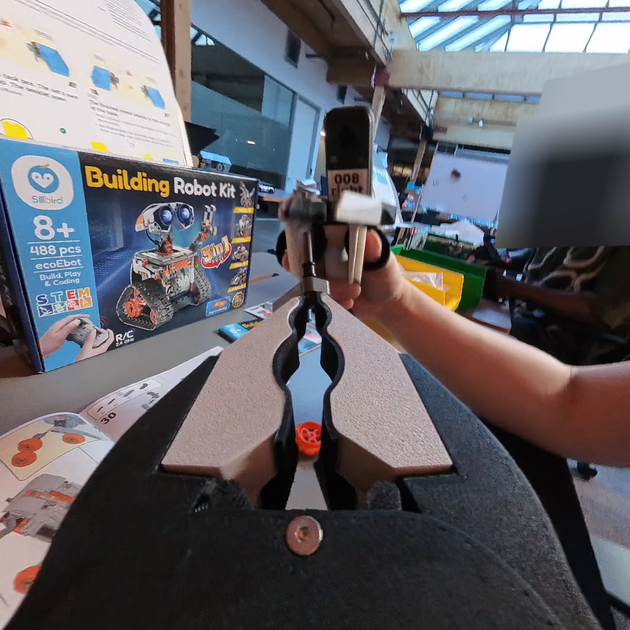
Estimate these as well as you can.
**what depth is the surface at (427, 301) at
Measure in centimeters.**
roughly 34.3 cm

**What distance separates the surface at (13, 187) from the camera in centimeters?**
roughly 25.4 cm

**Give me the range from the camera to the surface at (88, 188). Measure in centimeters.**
roughly 29.9 cm

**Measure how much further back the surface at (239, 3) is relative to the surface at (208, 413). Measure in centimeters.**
roughly 430.7 cm

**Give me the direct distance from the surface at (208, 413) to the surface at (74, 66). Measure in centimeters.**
roughly 52.3 cm

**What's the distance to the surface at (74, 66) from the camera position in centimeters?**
roughly 38.0 cm

